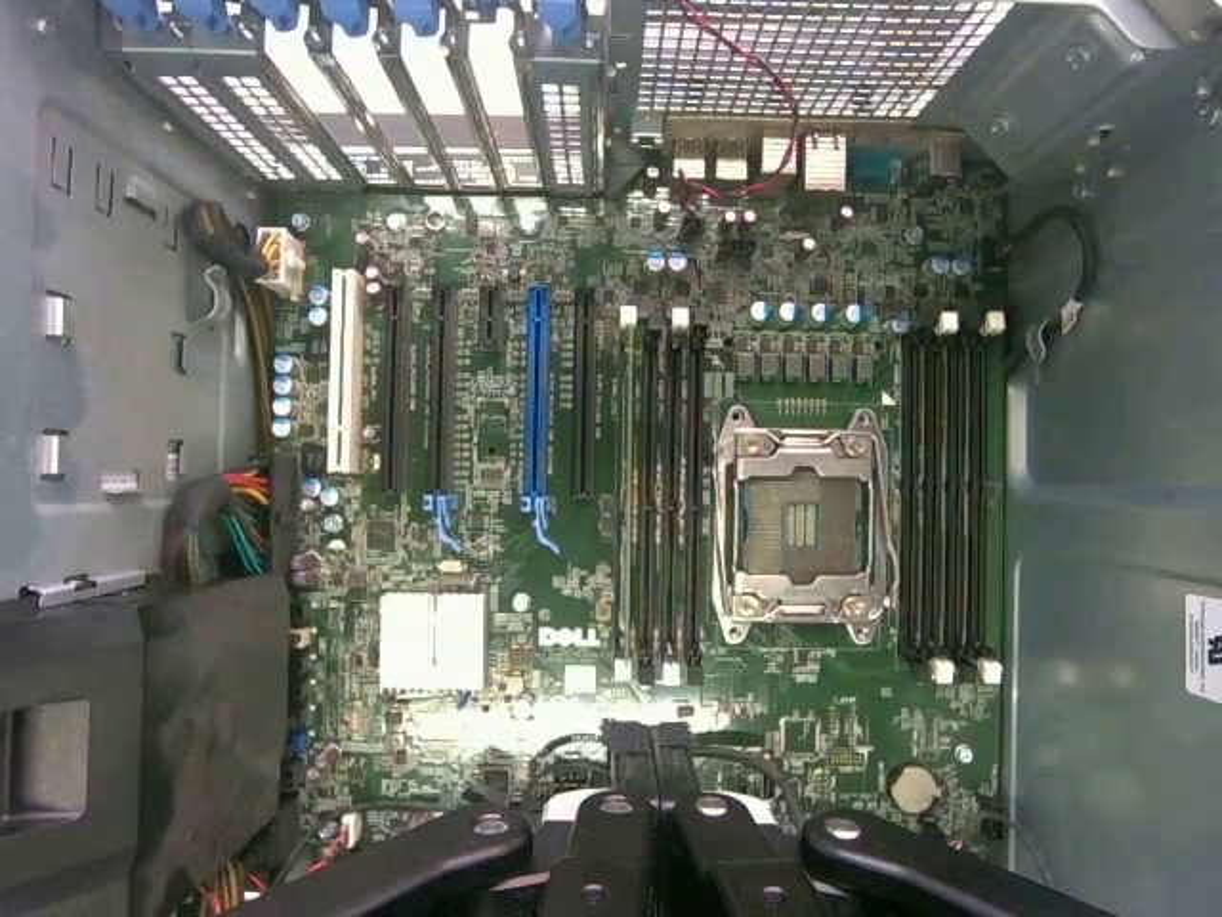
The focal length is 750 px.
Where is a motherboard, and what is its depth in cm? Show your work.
Pixel: (652, 457)
Edge pixels: (300, 497), (999, 497)
Apparent size = 999 - 300 = 699 px
Actual size: about 30.8 cm
Distance = focal length * actual size / apparent size = 750 * 30.8 / 699 = 33.0 cm
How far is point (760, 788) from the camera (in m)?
0.326
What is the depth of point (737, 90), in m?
0.281
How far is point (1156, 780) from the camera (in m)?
0.241
